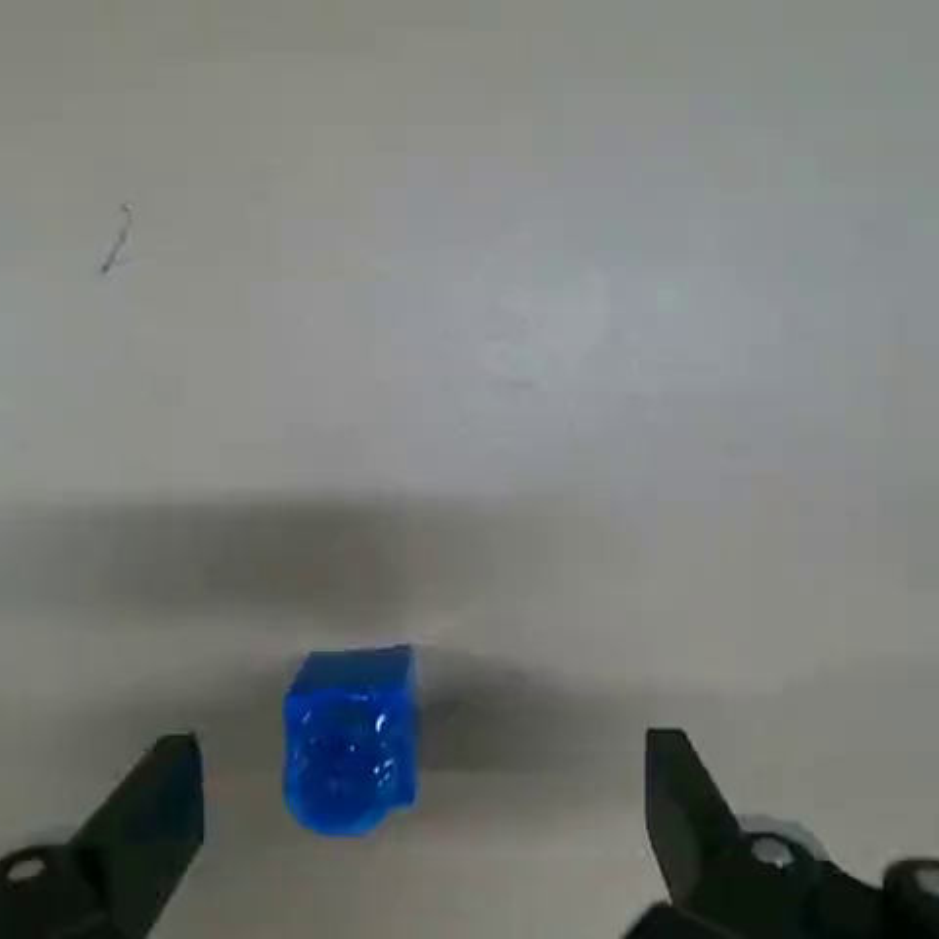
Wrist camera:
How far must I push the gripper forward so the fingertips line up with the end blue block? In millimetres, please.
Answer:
14 mm
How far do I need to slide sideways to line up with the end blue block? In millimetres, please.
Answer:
left: 19 mm
